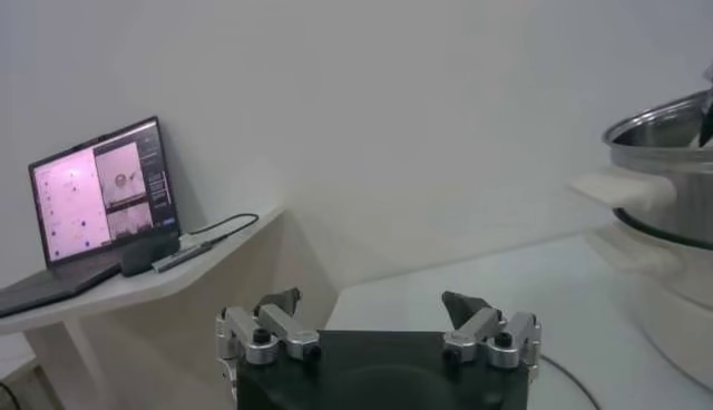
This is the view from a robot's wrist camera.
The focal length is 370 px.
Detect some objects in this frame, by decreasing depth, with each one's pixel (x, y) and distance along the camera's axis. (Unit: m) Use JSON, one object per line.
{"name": "black laptop", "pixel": [101, 195], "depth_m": 0.816}
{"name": "white electric steamer pot", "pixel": [657, 185], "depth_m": 0.276}

